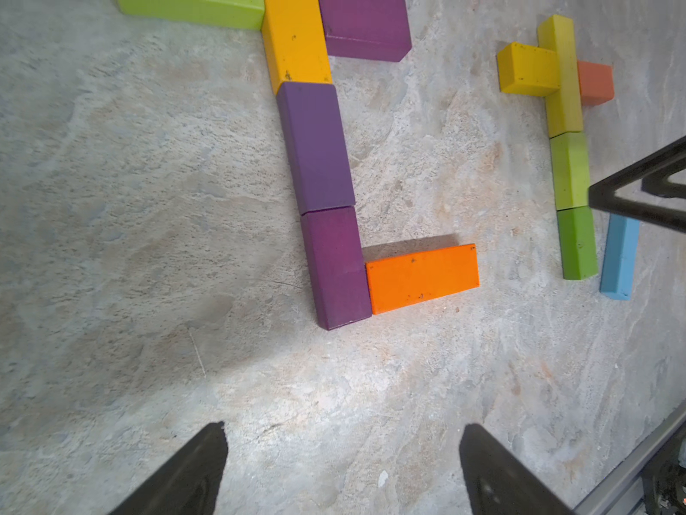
Tell me if pixel column 648, row 94 is farther away than pixel column 462, row 378. -> Yes
Measure pixel column 404, row 203 to pixel column 67, row 280, straight line. Answer in a sentence. -> The vector from pixel column 404, row 203 to pixel column 67, row 280 has a length of 17.0 cm.
Can you tell how far pixel column 404, row 203 is from the camera? Answer in a sentence. -> Looking through the camera, pixel column 404, row 203 is about 18.7 cm away.
What depth would a depth sensor at the camera report for pixel column 67, row 280? Answer in a sentence. -> From where the picture was taken, pixel column 67, row 280 is about 11.5 cm away.
Tell me if pixel column 276, row 200 is farther away than pixel column 455, row 458. -> No
How far away does pixel column 77, row 301 sit from the point where this was shot? Answer in a sentence. -> The distance from the camera to pixel column 77, row 301 is 11.6 cm.
